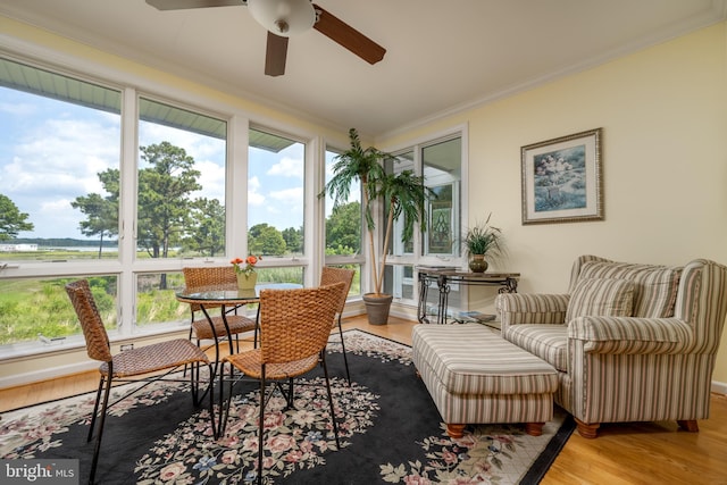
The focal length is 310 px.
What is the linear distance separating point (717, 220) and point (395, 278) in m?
3.35

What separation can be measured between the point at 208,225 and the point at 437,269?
2.69 m

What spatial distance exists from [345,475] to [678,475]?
5.06 feet

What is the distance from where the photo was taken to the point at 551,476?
4.62ft

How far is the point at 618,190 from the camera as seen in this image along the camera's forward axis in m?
2.72

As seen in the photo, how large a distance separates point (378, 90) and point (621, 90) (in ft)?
7.51

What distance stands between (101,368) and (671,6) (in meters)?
4.33

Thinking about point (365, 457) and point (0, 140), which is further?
point (0, 140)

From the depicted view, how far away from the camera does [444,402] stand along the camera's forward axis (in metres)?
1.67

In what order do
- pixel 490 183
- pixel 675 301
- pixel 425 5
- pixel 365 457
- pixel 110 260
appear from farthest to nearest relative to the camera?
1. pixel 490 183
2. pixel 110 260
3. pixel 425 5
4. pixel 675 301
5. pixel 365 457

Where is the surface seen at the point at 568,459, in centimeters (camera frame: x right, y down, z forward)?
(102, 108, 152)

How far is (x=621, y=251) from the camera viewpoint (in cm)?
269

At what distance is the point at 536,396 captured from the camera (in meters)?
1.67

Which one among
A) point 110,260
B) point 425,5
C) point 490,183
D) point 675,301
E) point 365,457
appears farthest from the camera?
point 490,183

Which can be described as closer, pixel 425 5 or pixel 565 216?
pixel 425 5

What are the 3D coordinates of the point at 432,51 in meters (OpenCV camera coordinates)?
(0.62, -1.73, 2.77)

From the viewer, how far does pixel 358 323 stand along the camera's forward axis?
427cm

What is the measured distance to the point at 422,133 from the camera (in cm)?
434

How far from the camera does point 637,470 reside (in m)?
1.44

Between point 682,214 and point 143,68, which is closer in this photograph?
point 682,214

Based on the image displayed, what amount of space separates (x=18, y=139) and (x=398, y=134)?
405 centimetres

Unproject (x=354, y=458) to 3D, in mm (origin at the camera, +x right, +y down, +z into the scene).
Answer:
(-42, 1064, 1507)

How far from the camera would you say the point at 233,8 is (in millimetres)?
2287
